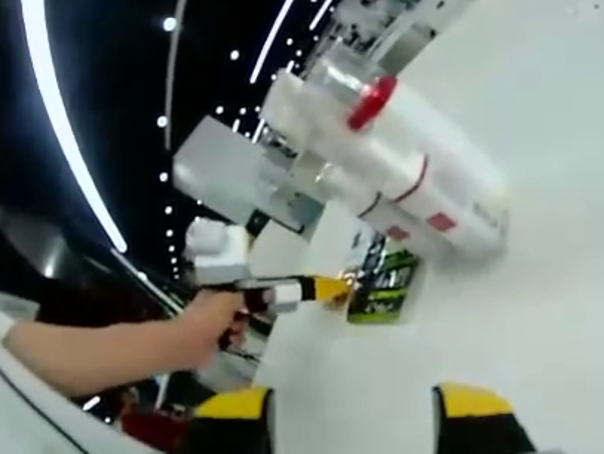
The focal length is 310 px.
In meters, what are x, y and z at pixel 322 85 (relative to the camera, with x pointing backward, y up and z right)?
(-0.184, 0.090, 0.010)

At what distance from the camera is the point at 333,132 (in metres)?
0.209

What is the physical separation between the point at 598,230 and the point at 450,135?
0.108 m

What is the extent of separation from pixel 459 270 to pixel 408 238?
0.045 meters

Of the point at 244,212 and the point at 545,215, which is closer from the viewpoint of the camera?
the point at 545,215

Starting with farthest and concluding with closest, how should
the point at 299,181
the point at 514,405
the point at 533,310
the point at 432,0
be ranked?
1. the point at 299,181
2. the point at 432,0
3. the point at 533,310
4. the point at 514,405

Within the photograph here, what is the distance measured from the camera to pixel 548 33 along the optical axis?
21.6 cm

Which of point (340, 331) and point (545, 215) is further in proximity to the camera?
point (340, 331)

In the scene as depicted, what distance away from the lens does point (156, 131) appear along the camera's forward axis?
383.6cm

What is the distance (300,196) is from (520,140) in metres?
4.077

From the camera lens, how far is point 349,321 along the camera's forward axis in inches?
12.93

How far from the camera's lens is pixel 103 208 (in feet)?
9.973

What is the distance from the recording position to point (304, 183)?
3.898 meters

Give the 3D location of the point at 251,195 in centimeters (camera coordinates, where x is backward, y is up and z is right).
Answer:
(-443.2, 46.1, -73.1)

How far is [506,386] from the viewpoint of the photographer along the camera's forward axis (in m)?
0.117

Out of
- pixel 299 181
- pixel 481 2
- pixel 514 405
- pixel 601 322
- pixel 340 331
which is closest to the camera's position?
pixel 601 322

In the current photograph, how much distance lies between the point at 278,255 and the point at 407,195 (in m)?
2.047

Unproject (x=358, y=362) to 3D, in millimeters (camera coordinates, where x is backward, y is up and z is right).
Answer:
(-266, -126, 50)

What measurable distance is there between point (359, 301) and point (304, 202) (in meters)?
3.962

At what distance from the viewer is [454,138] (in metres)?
0.174

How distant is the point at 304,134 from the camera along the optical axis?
227 millimetres
